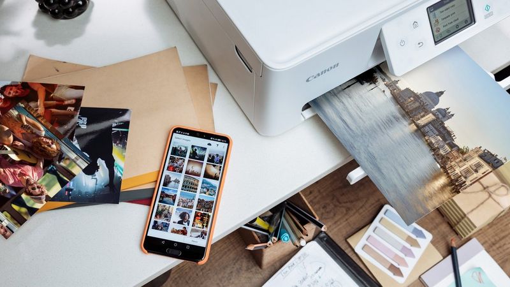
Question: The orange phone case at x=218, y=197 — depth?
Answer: 69.9 centimetres

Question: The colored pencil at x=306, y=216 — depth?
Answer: 86.4 centimetres

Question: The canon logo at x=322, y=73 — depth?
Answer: 65.0 centimetres

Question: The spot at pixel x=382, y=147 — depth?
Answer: 68.4 centimetres

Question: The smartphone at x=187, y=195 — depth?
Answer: 70.2 centimetres

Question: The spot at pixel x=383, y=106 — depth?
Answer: 69.9 centimetres

